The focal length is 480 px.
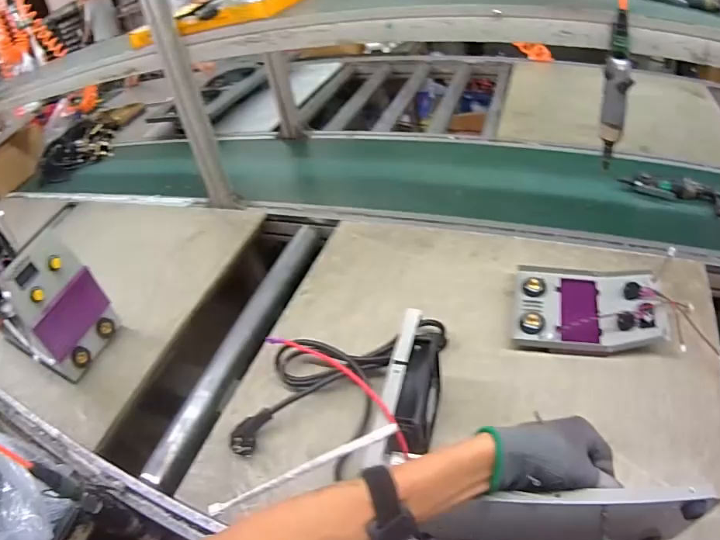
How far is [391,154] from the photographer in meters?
1.154

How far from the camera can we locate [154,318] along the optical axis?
818 mm

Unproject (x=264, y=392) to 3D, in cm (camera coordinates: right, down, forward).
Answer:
(-13.6, 17.6, 66.2)

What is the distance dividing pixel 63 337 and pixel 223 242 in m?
0.393

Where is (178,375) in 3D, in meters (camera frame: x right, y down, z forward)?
(-0.401, 0.235, 0.987)

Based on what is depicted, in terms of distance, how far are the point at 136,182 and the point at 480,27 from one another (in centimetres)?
105.9

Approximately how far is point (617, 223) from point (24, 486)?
110.9 centimetres

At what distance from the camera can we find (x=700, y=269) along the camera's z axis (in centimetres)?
69.3

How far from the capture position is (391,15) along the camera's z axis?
0.655m

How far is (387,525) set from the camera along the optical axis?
1.037 feet

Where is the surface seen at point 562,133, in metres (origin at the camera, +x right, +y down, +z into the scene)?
(0.508, -0.340, 1.087)

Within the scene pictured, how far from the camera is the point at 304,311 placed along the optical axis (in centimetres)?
77.0

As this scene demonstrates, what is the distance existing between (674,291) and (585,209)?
27.8cm

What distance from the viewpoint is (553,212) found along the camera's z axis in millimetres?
900

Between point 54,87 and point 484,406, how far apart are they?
1308 mm

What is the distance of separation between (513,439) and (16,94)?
1640 millimetres

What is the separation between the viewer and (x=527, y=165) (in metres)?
1.014

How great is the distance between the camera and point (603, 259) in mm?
729

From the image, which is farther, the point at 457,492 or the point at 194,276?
the point at 194,276
